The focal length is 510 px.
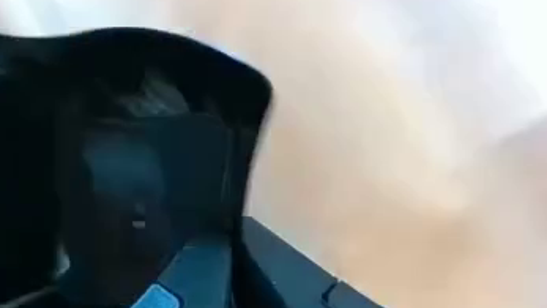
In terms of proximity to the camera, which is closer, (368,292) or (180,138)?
(180,138)

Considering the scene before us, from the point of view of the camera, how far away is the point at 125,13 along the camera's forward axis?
14.7 cm

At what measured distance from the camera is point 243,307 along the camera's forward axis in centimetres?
9.2

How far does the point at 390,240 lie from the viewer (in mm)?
153

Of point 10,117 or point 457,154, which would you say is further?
point 457,154

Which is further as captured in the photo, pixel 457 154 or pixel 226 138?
pixel 457 154

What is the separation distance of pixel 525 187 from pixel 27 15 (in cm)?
15.3

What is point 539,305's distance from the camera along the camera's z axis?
6.16 inches

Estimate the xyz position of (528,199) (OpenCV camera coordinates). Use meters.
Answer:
(0.071, 0.013, 0.158)

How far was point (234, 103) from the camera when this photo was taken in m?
0.119

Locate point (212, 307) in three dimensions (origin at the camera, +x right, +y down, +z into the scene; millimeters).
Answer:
(-8, 20, 67)

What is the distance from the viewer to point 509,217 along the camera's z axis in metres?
0.157

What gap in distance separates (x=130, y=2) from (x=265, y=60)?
0.143 ft

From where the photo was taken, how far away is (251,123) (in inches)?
4.66

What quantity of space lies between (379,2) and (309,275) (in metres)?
0.102

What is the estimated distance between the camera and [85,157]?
0.414 ft

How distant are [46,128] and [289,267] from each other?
82 mm

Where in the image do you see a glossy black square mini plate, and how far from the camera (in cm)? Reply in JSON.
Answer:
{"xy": [85, 176], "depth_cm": 12.7}
